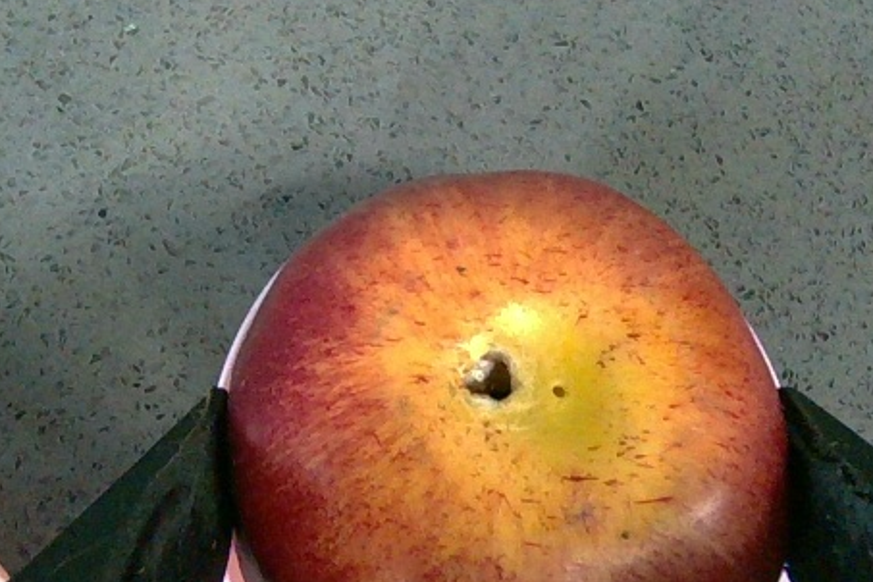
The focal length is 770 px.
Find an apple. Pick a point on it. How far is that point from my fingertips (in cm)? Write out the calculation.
Where the fingertips would meet: at (490, 420), depth ≈ 10.2 cm
Apple: at (507, 424), depth ≈ 8.0 cm
Forward = object depth − fingertip depth = 8.0 − 10.2 = -2.2 cm
Right of the fingertips ≈ 0.0 cm
Down from the fingertips ≈ -0.4 cm
Straight-line distance = √(forward² + right² + down²) = √((-2.2)² + 0.0² + (-0.4)²) = 2.2 cm
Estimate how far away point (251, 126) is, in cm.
21.2
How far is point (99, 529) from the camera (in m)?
0.073
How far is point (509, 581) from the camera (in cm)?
7.4
